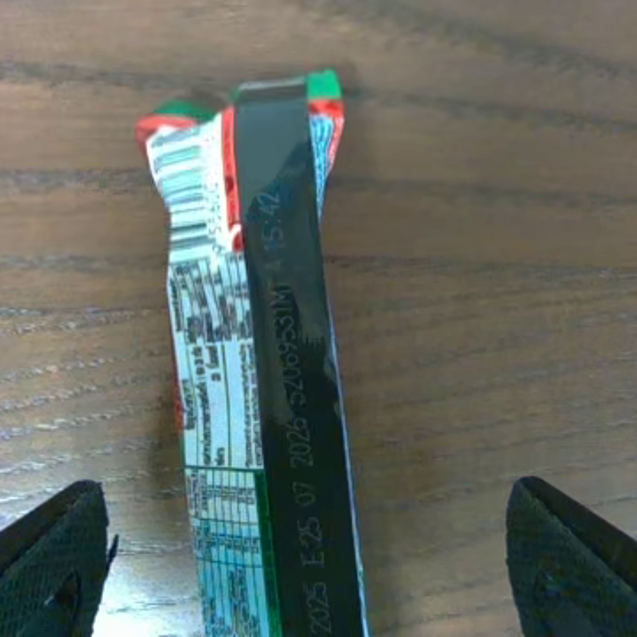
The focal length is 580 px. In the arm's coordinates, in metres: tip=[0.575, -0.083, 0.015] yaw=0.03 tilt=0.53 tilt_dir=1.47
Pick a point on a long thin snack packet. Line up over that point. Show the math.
Long thin snack packet: at (252, 354)
Going straight down, the gripper lands at: (298, 526)
Offset right in the picture ≈ -0.008 m
Offset up in the picture ≈ 0.028 m
Picture right, in the arm's axes = (cos(yaw), sin(yaw)) = (cos(0.03), sin(0.03)) = (1.000, 0.030)
Picture up, in the arm's axes = (-sin(yaw), cos(yaw)) = (-0.030, 1.000)
Move = offset right * picture right + offset up * picture up = -0.008 * (1.000, 0.030) + 0.028 * (-0.030, 1.000) = (-0.009, 0.028) m
New position = tip + move = (0.575, -0.083) + (-0.009, 0.028) = (0.566, -0.055) m
Distance to move = sqrt((-0.009)^2 + 0.028^2) = 0.029 m
Lined up before the move (within 0.02 m)? 0.029 >= 0.02, so no
